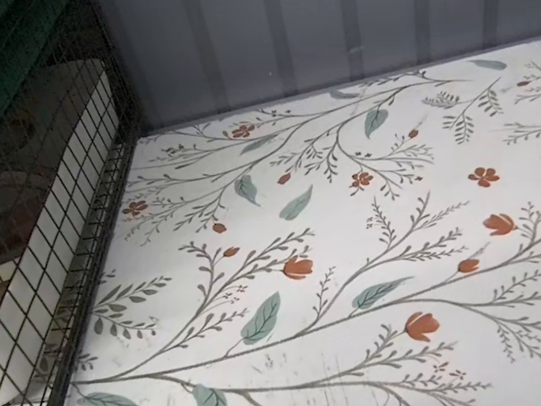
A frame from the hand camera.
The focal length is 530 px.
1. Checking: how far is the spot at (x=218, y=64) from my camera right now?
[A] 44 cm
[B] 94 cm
A
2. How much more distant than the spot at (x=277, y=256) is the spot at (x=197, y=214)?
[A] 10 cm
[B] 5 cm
B
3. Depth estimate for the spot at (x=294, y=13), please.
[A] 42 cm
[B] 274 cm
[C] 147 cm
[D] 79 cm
A
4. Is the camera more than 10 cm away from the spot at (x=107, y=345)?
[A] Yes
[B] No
A
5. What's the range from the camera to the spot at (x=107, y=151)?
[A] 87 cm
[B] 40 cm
B
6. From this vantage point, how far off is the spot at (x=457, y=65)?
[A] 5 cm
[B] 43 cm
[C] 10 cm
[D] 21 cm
B
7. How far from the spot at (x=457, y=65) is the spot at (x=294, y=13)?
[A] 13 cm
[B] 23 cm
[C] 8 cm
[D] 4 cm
A
